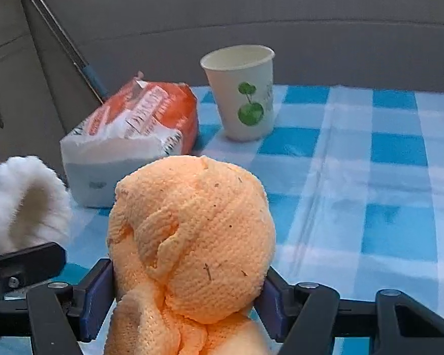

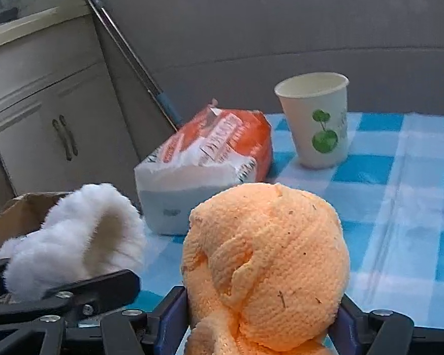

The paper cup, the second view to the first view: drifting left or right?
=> left
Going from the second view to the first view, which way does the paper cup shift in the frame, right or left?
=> left
